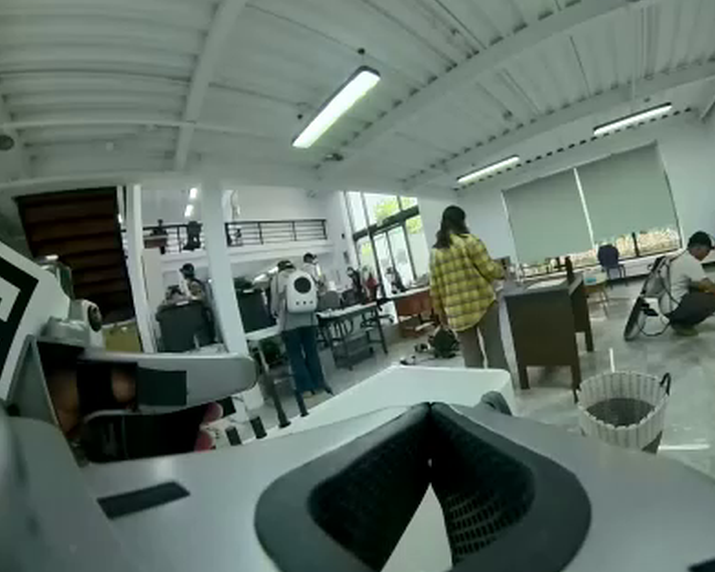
camera depth of point x=606, y=64 (m): 1.7
depth reading for point x=565, y=286 (m): 1.5
the basket at x=624, y=404 depth from viewpoint (m): 0.8
point x=416, y=340 z-depth (m): 4.3
camera depth of point x=432, y=152 (m): 3.9
point x=370, y=214 depth (m): 5.8
foreground pick, point x=602, y=348 vs point x=297, y=324: point x=602, y=348
